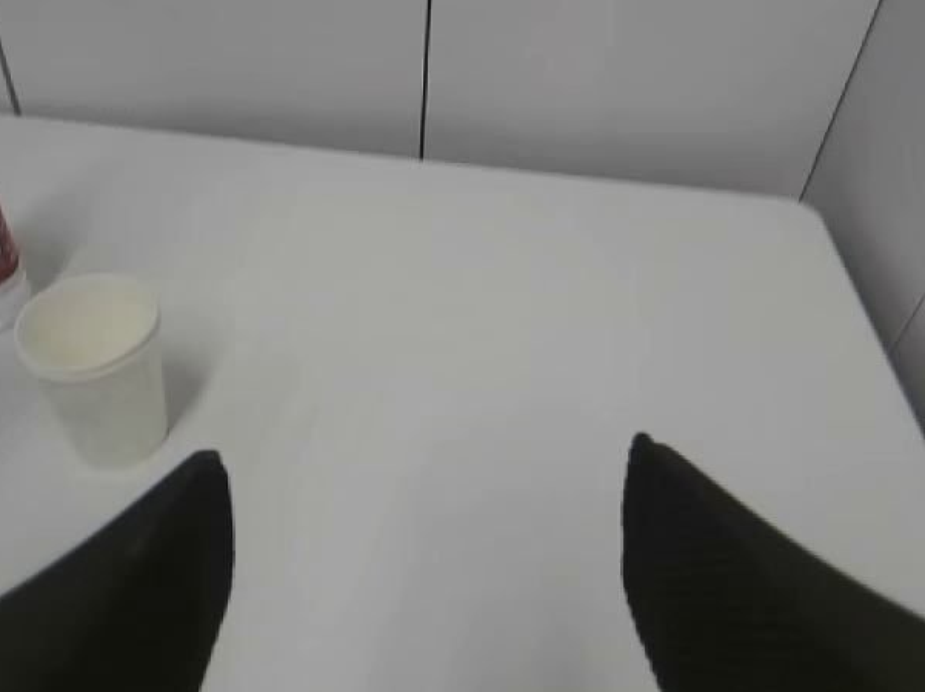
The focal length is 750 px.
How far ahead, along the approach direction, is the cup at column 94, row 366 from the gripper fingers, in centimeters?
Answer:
23.2
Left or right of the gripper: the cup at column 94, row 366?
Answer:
left
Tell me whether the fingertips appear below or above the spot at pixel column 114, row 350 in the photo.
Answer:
below
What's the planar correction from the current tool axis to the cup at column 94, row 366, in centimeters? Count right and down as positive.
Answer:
-15.7, 9.1
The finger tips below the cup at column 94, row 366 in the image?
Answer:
yes
